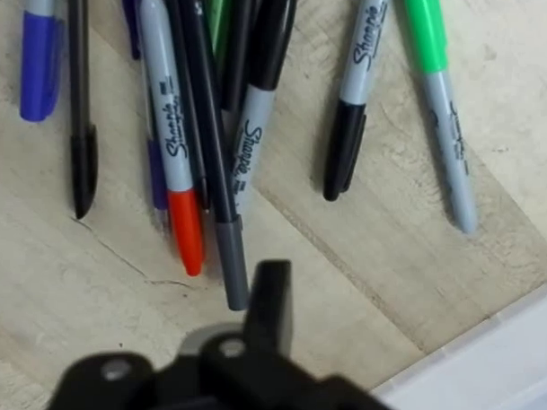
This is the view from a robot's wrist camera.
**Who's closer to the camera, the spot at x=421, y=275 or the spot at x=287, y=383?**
spot at x=287, y=383

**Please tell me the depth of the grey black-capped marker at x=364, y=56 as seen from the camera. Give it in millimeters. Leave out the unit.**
275

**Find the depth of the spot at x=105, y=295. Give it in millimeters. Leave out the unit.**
364

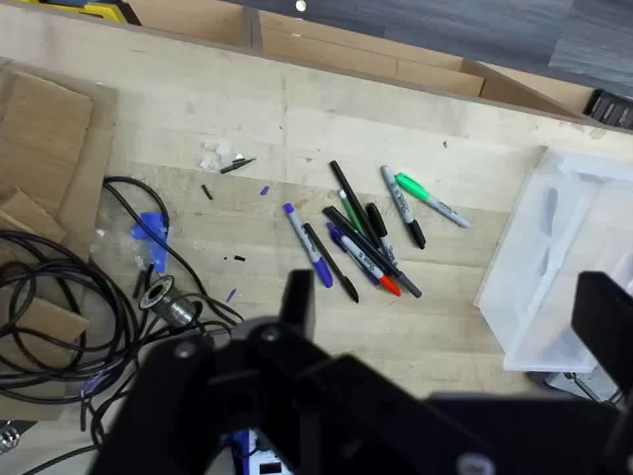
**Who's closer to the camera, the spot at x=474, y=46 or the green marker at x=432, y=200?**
green marker at x=432, y=200

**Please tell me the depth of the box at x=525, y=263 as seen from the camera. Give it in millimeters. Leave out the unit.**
656

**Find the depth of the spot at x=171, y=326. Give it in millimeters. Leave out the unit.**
667

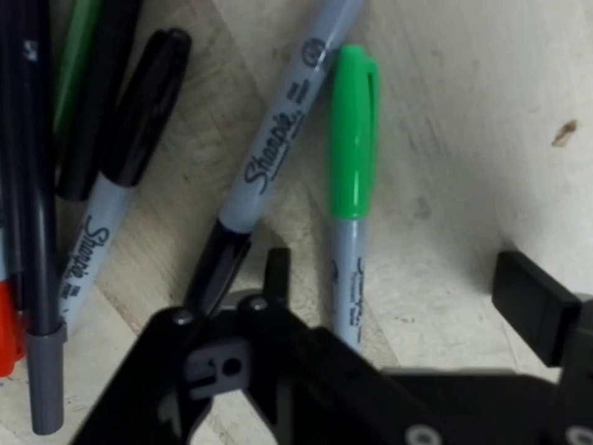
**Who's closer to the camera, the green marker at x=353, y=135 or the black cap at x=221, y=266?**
green marker

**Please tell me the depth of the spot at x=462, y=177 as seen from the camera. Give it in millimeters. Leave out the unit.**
146

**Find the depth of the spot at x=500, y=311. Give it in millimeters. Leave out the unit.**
159

